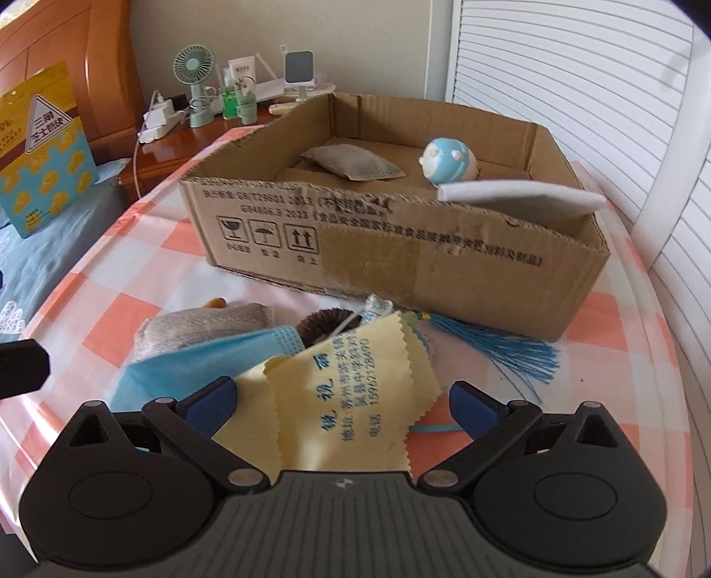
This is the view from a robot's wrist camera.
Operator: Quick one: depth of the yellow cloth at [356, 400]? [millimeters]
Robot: About 135 mm.
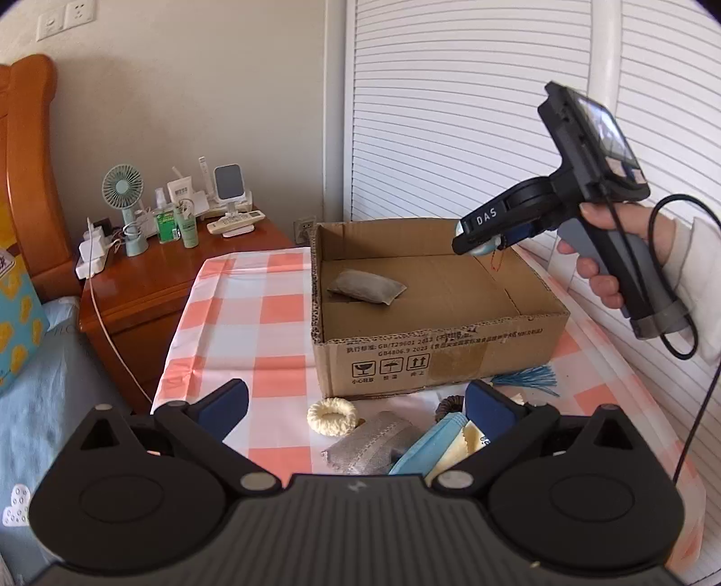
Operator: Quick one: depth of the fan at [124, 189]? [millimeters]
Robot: About 584 mm.
